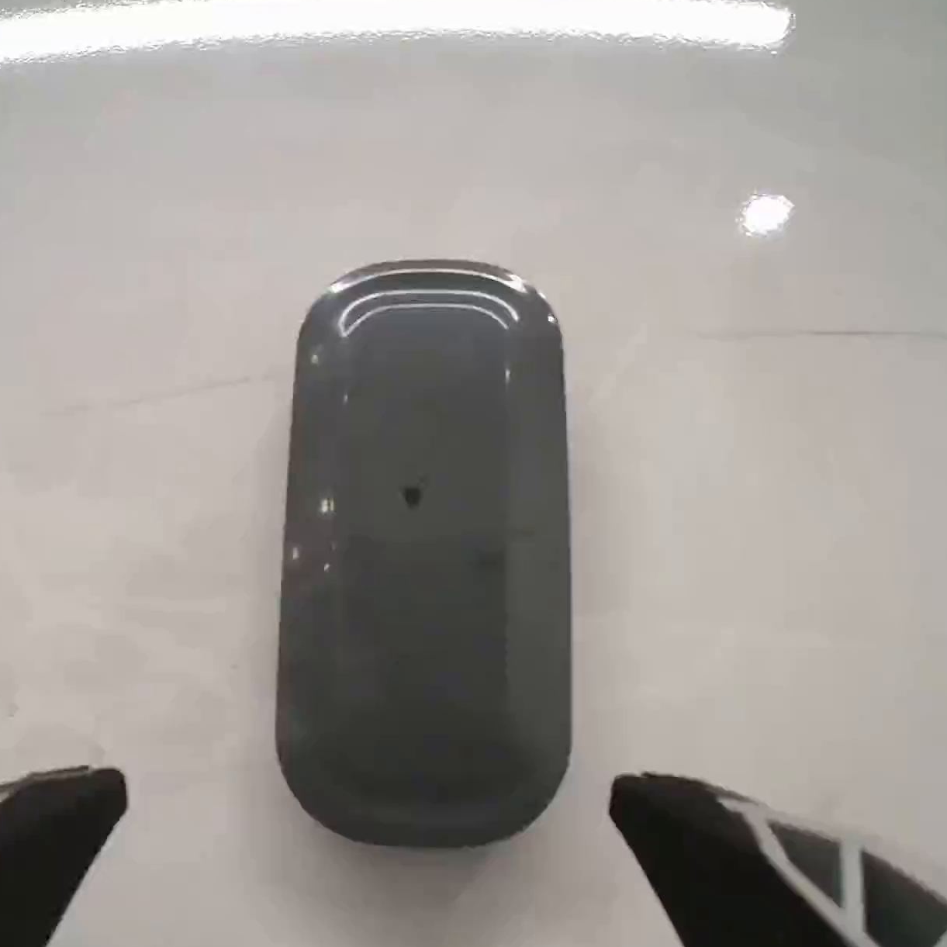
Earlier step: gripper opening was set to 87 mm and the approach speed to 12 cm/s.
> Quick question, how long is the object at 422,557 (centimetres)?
12.5
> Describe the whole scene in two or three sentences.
A smooth, dark grey, elongated object with rounded corners sits upright in the frame on a pale, shiny surface. Bright reflections appear along the top and at the upper right, and faint dark lines cross the surface on both sides. The dark tips of a gripper reach in from the two lower corners.
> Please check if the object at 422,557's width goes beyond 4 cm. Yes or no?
Yes.
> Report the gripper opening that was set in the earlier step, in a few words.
87 mm
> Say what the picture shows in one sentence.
A glossy dark grey object with rounded ends lies on a pale, shiny surface between two gripper fingers.
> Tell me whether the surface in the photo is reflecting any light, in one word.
Yes
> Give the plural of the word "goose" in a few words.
Geese
